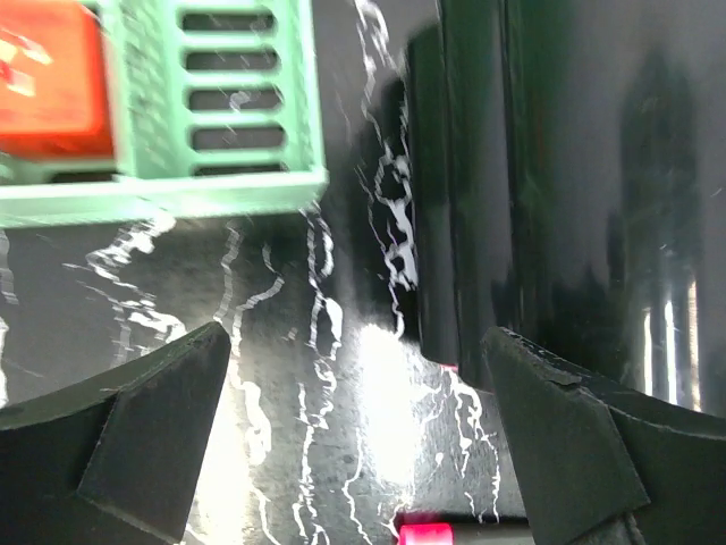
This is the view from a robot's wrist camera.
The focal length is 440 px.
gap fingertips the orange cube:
17.8 centimeters
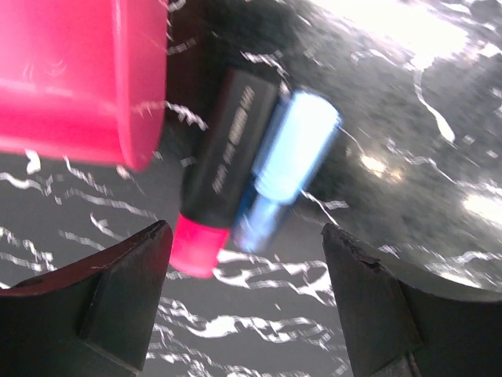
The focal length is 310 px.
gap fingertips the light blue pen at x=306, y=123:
5.8 centimeters
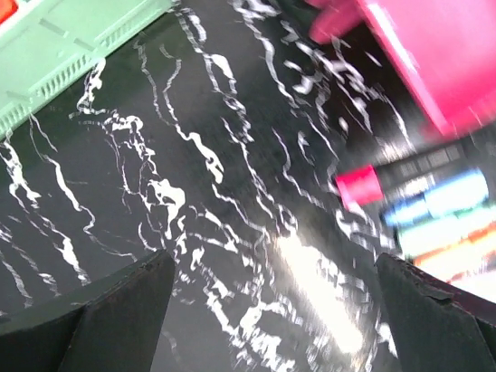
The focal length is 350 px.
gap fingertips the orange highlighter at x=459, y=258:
20.8 centimeters
